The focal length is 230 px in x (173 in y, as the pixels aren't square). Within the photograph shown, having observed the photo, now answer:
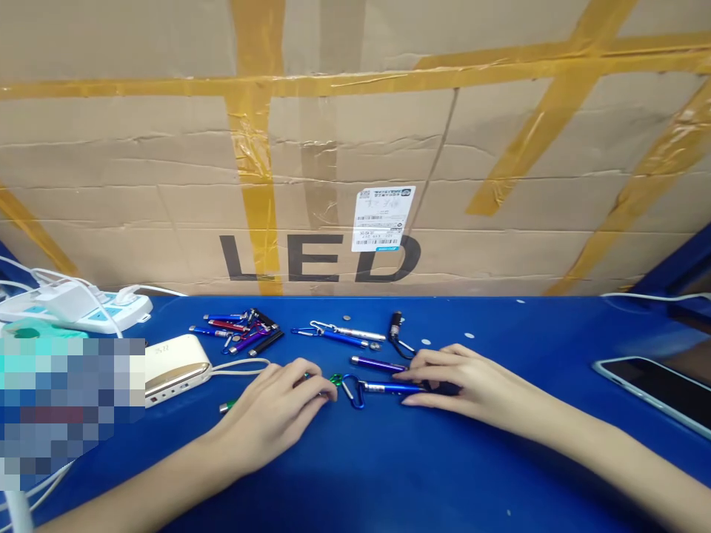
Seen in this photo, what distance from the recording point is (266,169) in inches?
11.21

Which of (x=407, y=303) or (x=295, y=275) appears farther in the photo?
(x=407, y=303)

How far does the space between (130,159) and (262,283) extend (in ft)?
1.017

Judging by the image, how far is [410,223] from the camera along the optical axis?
38.6 cm

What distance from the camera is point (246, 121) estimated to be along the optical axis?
0.817 ft

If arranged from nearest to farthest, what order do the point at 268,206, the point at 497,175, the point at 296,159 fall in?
the point at 296,159 → the point at 268,206 → the point at 497,175

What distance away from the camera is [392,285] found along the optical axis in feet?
1.531

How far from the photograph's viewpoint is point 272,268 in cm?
39.4

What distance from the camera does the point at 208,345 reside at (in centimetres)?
28.4

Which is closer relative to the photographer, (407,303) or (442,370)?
(442,370)

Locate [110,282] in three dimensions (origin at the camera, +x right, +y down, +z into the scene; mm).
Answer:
(-453, 39, 334)

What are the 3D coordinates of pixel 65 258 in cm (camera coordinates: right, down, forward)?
(-49.8, -1.9, 28.9)

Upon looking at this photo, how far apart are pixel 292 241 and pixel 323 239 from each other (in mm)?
51

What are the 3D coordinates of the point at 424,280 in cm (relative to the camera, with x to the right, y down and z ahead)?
(11.7, 3.3, 47.1)

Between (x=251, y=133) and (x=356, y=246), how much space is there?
249 mm

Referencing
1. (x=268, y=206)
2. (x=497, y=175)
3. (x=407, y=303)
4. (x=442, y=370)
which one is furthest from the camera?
(x=407, y=303)

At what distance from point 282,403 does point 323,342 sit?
0.484 feet

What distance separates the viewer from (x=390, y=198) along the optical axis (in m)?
0.351

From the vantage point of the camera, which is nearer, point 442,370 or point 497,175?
point 442,370

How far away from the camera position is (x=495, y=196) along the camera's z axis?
37.9 centimetres

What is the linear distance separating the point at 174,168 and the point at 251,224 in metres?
0.137

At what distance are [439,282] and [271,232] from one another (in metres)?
0.326

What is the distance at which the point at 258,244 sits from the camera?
362 mm
